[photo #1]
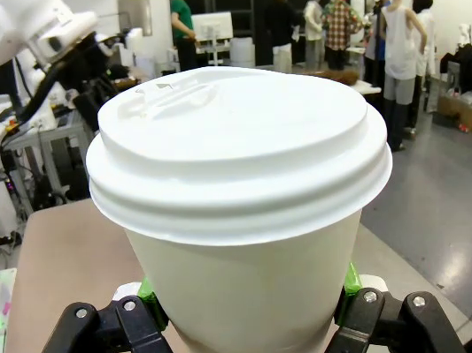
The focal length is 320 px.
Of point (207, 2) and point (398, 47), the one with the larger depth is point (207, 2).
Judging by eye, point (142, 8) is 539 cm from the camera.
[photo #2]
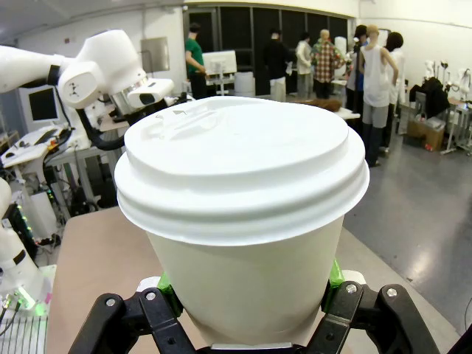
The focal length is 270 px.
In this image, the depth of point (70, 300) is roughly 52 cm.
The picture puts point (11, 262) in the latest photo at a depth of 57 cm.
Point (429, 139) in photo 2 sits 344 cm from the camera.
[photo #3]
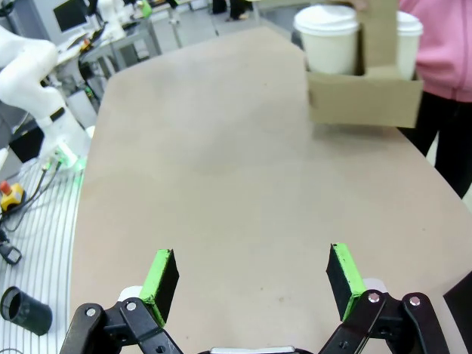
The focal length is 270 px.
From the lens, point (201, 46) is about 88 cm away.
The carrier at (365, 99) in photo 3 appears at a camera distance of 36 cm.
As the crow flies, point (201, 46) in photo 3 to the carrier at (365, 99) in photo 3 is 69 cm.
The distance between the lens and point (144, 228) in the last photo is 40 cm.
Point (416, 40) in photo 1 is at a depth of 245 cm.
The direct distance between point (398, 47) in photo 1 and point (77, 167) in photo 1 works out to 305 cm.
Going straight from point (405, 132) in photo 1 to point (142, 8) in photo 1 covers 505 cm.
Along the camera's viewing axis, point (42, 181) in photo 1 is 218 cm out.
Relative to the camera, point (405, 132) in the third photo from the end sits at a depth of 334 cm.
